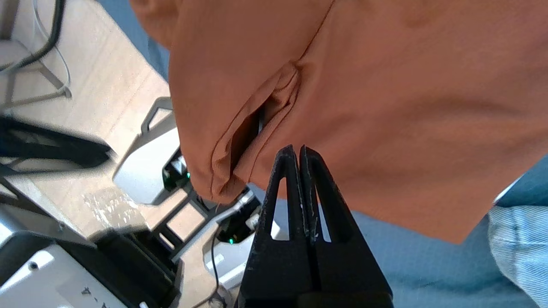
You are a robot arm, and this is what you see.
I'm trying to tell which is farther from the camera, the spot at pixel 519,180 or the spot at pixel 41,241. Reply in plain English. -> The spot at pixel 41,241 is the farther one.
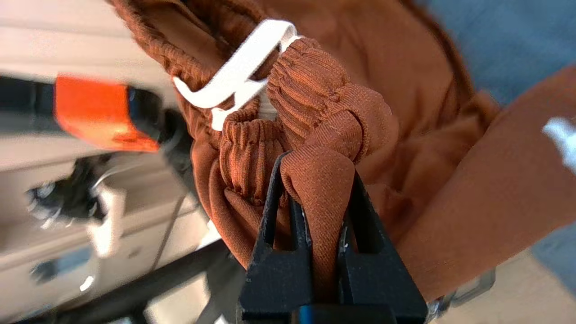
I'm trying to tell which is farther from the camera, the spot at pixel 479,129 or the spot at pixel 434,55. Reply in plain English. -> The spot at pixel 434,55 is the farther one.
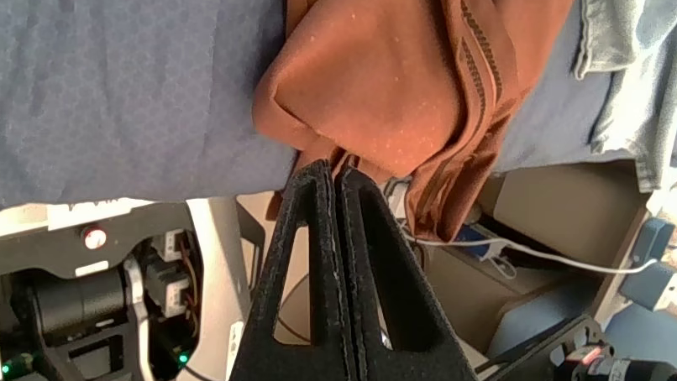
I'm trying to tell which is farther from the camera, the spot at pixel 291,43 or the spot at pixel 240,275. Reply in plain English. -> The spot at pixel 240,275 is the farther one.
